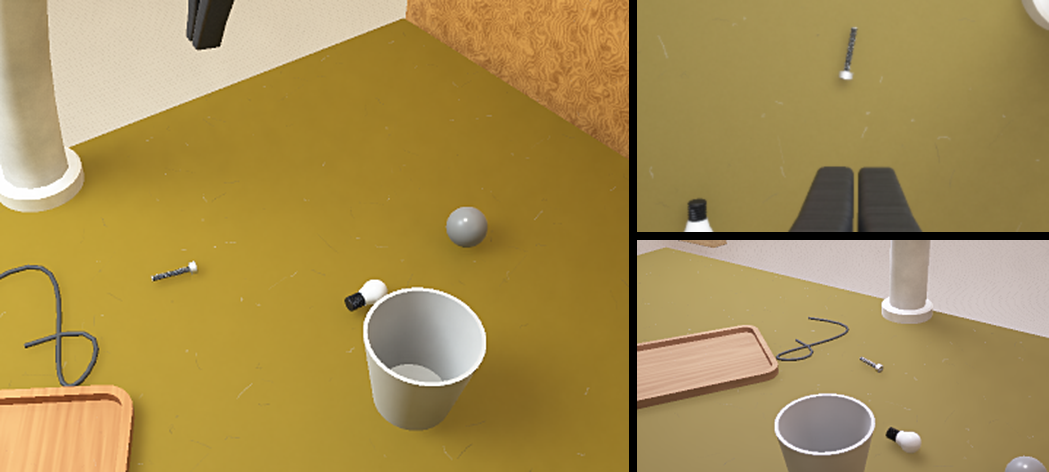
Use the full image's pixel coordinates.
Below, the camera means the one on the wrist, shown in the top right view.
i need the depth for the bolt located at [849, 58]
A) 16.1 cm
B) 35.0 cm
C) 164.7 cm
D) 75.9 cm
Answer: B
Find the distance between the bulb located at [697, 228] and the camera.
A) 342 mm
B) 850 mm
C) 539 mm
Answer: A
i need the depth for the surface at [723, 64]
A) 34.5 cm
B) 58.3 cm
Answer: A
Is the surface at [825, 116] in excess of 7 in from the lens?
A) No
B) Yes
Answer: B
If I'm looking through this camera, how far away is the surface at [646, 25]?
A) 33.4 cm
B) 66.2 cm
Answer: A
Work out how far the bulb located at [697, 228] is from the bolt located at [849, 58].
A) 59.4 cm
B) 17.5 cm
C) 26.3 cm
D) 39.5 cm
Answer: B
